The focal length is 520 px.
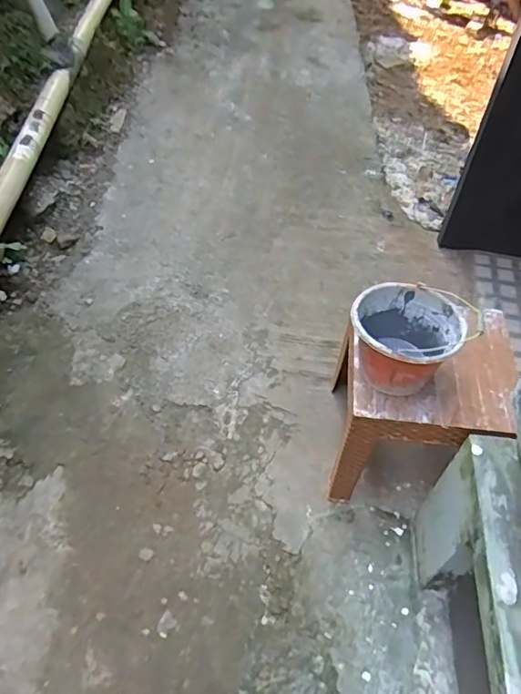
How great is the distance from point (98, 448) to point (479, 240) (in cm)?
185.2

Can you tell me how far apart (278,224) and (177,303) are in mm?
726

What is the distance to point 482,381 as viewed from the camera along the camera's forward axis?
1427 millimetres

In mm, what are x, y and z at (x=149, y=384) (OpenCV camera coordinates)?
(-418, 143, 1969)

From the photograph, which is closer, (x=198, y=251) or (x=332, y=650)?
(x=332, y=650)

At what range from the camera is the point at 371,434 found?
1.39 m

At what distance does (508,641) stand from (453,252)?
1.86 metres

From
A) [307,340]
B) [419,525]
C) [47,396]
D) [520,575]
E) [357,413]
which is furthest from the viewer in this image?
[307,340]

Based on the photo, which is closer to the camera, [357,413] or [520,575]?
[520,575]

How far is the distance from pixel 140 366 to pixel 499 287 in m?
1.57

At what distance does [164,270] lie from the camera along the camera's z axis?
2.38m

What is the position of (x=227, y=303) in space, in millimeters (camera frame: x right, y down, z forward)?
(-144, -187, 2257)

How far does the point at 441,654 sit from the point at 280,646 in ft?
1.38

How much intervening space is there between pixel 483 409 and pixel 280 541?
71.9 centimetres

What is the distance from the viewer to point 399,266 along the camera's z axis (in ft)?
7.96

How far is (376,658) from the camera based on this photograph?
4.517 ft

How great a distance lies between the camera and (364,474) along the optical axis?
171.5 cm

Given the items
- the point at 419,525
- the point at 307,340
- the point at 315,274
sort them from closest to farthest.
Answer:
the point at 419,525 → the point at 307,340 → the point at 315,274

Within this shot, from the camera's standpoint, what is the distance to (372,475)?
171.4 centimetres

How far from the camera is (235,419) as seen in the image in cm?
187.8

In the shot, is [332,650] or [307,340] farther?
[307,340]

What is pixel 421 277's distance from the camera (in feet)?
7.85

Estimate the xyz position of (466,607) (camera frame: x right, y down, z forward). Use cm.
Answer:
(54.1, 68.2, 136.6)
